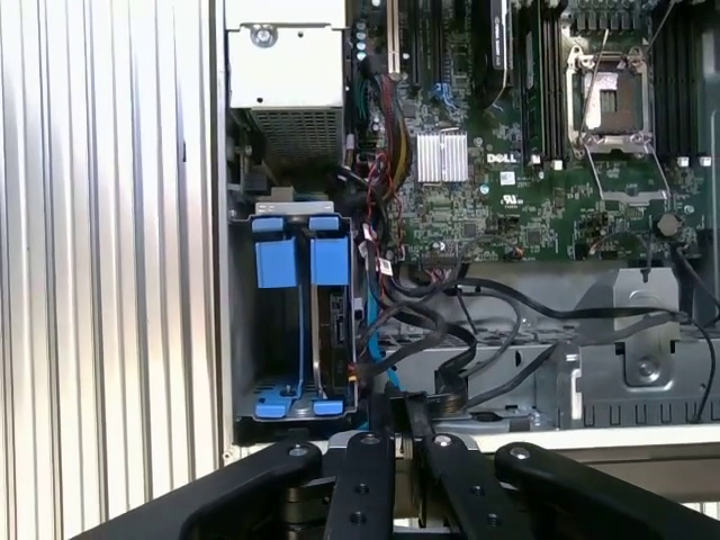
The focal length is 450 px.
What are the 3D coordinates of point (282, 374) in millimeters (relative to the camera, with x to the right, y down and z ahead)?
(-57, 73, 332)

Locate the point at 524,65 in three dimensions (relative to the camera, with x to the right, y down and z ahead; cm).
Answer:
(14.5, -18.4, 38.6)

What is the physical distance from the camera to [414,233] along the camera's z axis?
1.287 feet

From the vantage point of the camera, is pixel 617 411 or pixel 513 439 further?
pixel 617 411

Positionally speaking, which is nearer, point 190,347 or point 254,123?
point 254,123

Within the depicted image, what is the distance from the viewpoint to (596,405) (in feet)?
1.038

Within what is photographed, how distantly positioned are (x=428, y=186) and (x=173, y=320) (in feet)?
0.829

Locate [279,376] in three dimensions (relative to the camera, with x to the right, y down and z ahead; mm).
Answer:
(-58, 74, 328)

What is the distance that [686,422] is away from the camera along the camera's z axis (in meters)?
0.321

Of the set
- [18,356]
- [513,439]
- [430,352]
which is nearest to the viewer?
[513,439]

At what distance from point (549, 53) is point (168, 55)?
0.340 metres

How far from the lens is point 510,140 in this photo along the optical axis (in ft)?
1.300

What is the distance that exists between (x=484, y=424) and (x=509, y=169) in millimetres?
230

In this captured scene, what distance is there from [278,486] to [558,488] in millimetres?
56

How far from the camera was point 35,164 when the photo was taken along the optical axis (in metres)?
0.387

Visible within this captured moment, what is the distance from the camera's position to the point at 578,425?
9.96 inches

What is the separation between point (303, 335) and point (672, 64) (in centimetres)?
41.0

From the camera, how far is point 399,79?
15.30 inches

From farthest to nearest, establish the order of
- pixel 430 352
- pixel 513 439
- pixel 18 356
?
1. pixel 18 356
2. pixel 430 352
3. pixel 513 439

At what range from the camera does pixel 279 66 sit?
24.1 cm

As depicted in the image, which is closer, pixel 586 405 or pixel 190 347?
pixel 586 405

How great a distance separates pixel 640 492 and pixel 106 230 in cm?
42.0

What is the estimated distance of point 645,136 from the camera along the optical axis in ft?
1.311
